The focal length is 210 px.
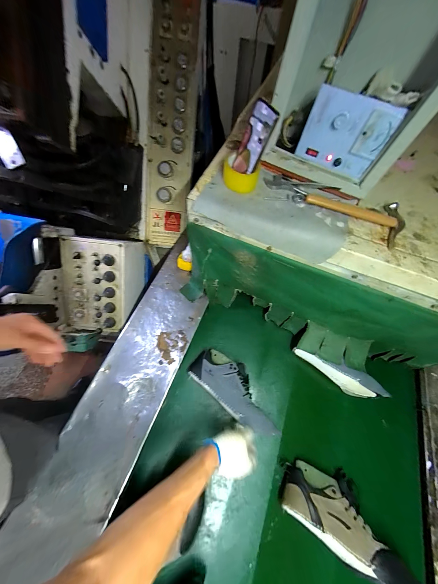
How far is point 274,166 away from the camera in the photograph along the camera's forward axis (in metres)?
0.568

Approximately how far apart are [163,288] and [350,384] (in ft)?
2.320

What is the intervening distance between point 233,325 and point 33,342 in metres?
0.565

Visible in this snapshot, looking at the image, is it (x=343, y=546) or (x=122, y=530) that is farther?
(x=343, y=546)

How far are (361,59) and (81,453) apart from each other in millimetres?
1143

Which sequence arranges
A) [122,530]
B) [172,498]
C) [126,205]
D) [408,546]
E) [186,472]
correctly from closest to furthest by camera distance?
[122,530] < [172,498] < [186,472] < [408,546] < [126,205]

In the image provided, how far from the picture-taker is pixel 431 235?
1.677 ft

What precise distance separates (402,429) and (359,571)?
14.54 inches

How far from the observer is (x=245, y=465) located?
472 mm

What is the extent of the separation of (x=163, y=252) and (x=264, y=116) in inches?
28.03

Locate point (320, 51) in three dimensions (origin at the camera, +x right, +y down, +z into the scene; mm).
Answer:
(210, -499, 435)

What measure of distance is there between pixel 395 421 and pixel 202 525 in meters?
0.648

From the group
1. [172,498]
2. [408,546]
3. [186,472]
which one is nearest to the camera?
[172,498]

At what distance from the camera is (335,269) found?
51.9cm

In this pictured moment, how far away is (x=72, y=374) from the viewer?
1267 millimetres

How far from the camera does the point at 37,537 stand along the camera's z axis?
478mm

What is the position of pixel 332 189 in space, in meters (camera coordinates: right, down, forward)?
(0.290, -0.261, 0.535)

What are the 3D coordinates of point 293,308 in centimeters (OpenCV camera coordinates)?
(24.9, 5.5, 69.9)

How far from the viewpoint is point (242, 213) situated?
50.3 cm

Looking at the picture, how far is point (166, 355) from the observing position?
2.239 feet

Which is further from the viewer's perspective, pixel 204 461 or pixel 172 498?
pixel 204 461

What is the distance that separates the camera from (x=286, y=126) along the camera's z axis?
569 mm

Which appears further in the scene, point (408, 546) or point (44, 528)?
point (408, 546)
